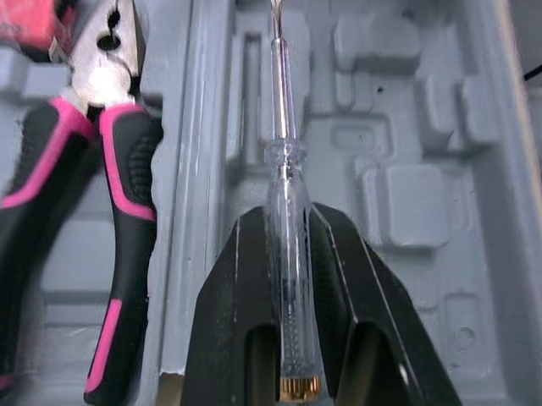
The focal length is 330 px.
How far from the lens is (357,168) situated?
0.433ft

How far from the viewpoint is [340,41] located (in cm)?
13.3

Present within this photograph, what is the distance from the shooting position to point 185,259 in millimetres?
106

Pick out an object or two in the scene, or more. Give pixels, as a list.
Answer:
- clear screwdriver [281,161]

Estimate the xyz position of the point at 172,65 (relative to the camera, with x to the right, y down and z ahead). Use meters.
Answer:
(-0.038, -0.052, 0.124)

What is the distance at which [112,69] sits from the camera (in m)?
0.12

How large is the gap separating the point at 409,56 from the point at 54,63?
0.14 meters

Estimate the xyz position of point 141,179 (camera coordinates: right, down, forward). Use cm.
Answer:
(-4.5, -0.8, 11.4)

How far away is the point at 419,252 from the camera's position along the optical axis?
4.75 inches

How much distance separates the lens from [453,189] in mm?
135

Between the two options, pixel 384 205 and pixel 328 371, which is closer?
pixel 328 371

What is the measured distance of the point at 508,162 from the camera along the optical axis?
0.402 feet

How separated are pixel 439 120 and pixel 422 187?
1.27 inches

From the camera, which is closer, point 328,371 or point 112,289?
point 328,371

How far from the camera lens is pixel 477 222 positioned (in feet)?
0.43

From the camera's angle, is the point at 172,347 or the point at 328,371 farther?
the point at 172,347

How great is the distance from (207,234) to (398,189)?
0.07 metres
